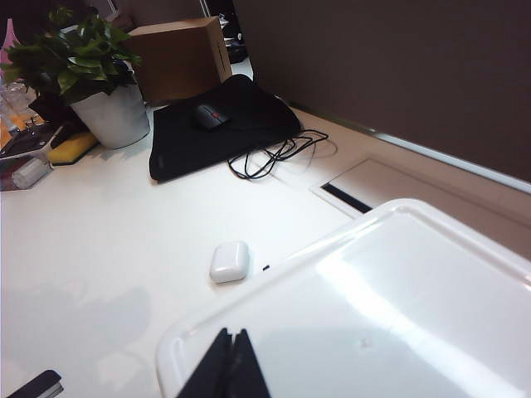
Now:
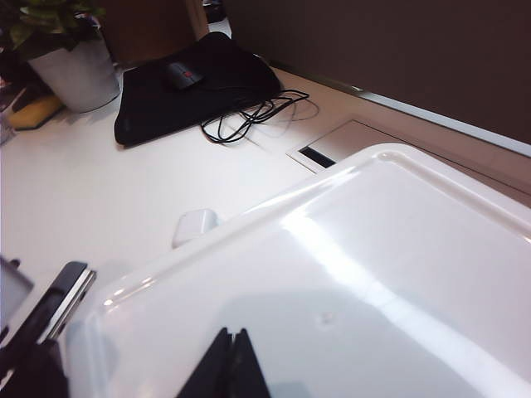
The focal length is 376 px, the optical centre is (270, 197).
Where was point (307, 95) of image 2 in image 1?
[326, 136]
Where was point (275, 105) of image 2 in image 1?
[297, 144]
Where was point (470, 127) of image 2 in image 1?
[477, 168]
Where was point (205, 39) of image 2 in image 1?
[229, 81]
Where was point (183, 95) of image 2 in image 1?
[211, 134]
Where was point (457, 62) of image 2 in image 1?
[464, 112]
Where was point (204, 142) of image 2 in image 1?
[232, 177]
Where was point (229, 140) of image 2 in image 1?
[255, 176]
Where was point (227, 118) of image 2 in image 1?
[252, 155]
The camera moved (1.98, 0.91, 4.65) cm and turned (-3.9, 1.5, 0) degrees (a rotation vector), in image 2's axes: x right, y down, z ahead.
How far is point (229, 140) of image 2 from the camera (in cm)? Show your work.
Same point in image 1: (255, 176)
Lens distortion: small
Corrected for the turn = (255, 176) rotated by (3.9, -1.5, 0) degrees = (245, 150)
Shift in x = 245 − 229 = 16 px
Pixels from centre = 245 − 270 = -25 px
Depth = (focal length × move right − pixels from centre × move ahead) ÷ shift = (376 × 1.98 − (-25) × 4.65) ÷ 16 = (744.48 − (-116.25)) ÷ 16 = 860.73 ÷ 16 = 53.8 cm
